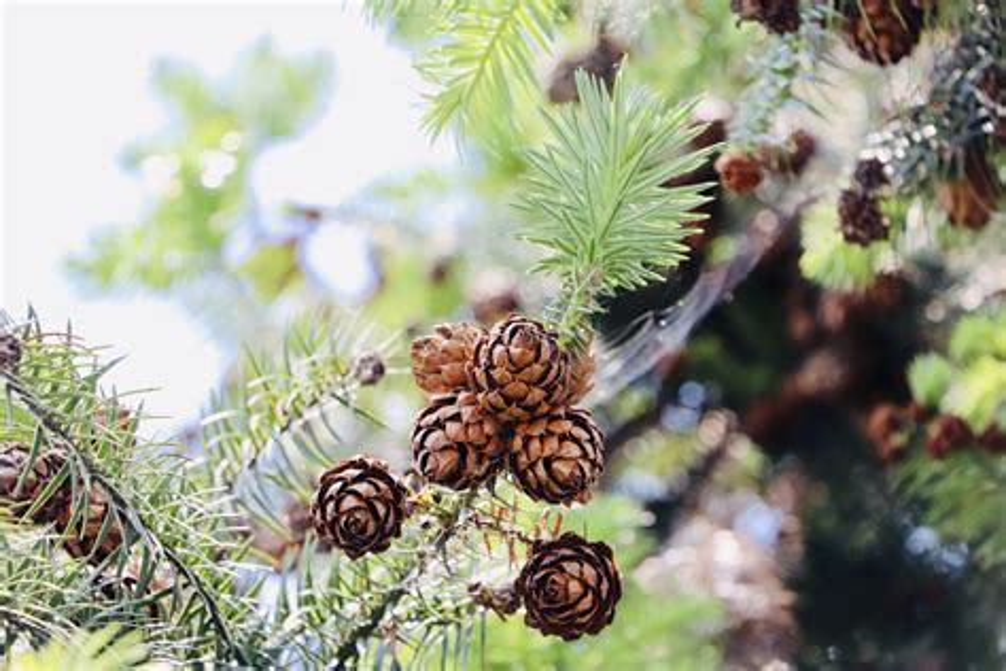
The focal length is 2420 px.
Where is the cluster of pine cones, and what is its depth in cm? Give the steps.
Position in the image: (482, 440)
Endpoints: (423, 338), (584, 631)
Span in the image = sqrt((584 - 423)^2 + (631 - 338)^2) = 334 px
True span: about 10.3 cm
Distance from the camera = focal length * true span / span in the image = 2420 * 10.3 / 334 = 74.6 cm
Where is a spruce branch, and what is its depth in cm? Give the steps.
Position in the image: (610, 194)
Endpoints: (569, 338), (639, 90)
Span in the image = sqrt((639 - 569)^2 + (338 - 90)^2) = 258 px
True span: about 8.1 cm
Distance from the camera = focal length * true span / span in the image = 2420 * 8.1 / 258 = 76.0 cm
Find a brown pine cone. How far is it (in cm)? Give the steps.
Position in the image: (569, 587)
Endpoints: (548, 633), (588, 542)
Span in the image = sqrt((588 - 548)^2 + (633 - 542)^2) = 99 px
True span: about 3.1 cm
Distance from the camera = focal length * true span / span in the image = 2420 * 3.1 / 99 = 75.8 cm
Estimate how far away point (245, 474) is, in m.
0.900
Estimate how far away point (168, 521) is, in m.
0.756
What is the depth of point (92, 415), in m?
0.744
